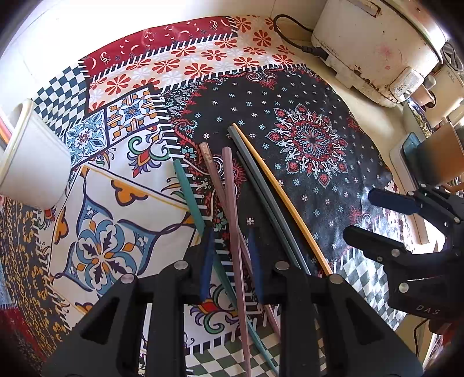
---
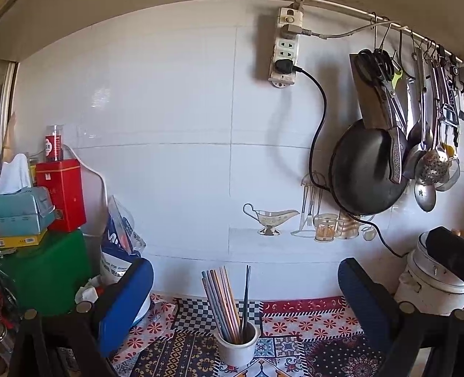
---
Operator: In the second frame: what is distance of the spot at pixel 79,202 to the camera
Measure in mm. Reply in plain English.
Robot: Roughly 523 mm.
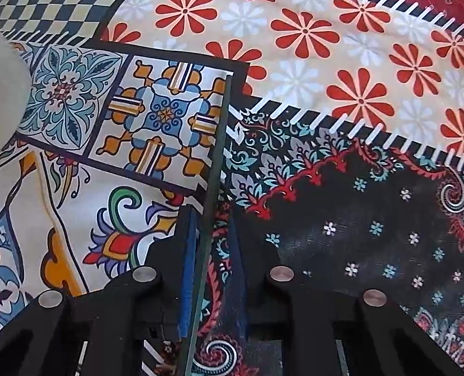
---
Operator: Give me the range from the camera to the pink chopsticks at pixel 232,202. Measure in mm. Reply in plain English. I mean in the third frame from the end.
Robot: It's roughly 140 mm from the lens.
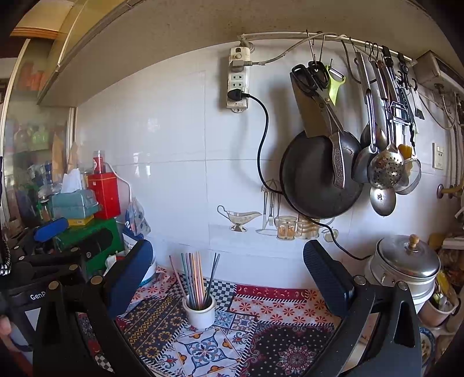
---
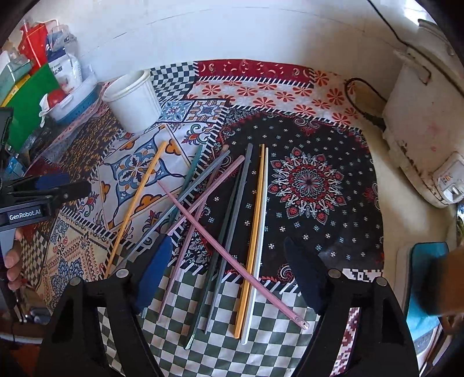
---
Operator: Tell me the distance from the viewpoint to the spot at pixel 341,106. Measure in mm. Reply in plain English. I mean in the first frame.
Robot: About 213 mm from the camera.
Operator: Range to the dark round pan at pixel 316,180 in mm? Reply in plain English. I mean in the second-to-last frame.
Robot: 373 mm.
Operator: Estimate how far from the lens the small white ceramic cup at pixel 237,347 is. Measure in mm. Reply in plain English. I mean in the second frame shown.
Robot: Estimated at 361 mm.
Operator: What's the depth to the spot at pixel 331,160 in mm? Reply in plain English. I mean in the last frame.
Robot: I'd estimate 219 mm.
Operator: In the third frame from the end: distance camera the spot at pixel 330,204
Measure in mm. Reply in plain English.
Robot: Its depth is about 134 mm.
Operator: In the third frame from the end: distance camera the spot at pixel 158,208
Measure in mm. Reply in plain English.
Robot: Roughly 136 mm.
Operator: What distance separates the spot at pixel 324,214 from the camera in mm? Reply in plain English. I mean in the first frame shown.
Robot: The spot at pixel 324,214 sits about 155 mm away.
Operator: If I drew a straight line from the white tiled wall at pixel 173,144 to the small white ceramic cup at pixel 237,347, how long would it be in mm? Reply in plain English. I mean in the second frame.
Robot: It comes to 463 mm.
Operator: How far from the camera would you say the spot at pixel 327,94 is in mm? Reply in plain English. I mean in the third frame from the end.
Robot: 145 mm from the camera.
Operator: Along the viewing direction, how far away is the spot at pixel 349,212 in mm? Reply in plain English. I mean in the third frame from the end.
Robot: Close to 133 mm.
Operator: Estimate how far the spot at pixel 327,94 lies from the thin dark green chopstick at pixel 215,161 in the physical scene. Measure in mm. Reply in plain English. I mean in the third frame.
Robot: Best guess: 68 mm.
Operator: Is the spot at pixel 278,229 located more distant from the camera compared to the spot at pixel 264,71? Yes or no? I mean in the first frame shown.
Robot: No
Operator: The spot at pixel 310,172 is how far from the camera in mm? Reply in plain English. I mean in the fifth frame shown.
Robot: Around 215 mm.
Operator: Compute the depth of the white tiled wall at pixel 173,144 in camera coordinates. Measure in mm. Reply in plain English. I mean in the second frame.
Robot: Around 500 mm.
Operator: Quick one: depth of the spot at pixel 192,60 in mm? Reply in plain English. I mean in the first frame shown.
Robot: Estimated at 201 mm.
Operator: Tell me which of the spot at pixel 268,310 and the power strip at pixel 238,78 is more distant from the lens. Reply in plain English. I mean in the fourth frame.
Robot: The spot at pixel 268,310 is the more distant one.
